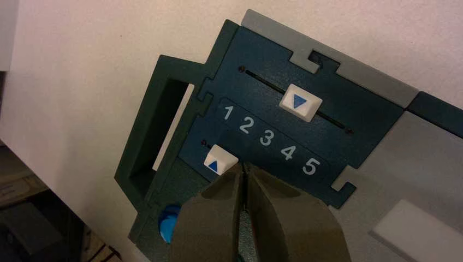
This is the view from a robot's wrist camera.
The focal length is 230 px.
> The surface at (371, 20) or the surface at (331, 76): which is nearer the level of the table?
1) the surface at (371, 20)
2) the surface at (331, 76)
1
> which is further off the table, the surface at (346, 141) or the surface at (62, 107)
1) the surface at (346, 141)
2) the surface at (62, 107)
1
